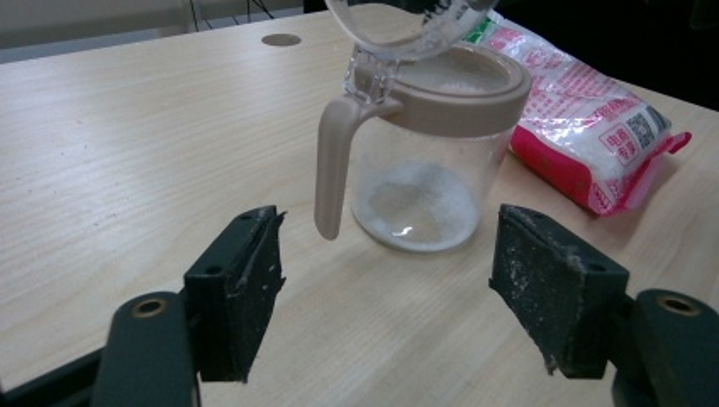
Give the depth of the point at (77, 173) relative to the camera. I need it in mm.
~238 millimeters.
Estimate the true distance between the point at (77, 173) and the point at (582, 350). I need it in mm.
~287 millimeters.
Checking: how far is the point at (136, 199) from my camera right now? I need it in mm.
~224 millimeters.
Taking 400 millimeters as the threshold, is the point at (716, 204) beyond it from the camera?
No.
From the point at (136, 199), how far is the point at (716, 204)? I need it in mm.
~389 millimeters.
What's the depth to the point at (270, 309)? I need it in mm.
~90 millimeters.
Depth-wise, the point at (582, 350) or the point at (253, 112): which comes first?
The point at (582, 350).
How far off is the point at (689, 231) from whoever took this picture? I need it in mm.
~234 millimeters.
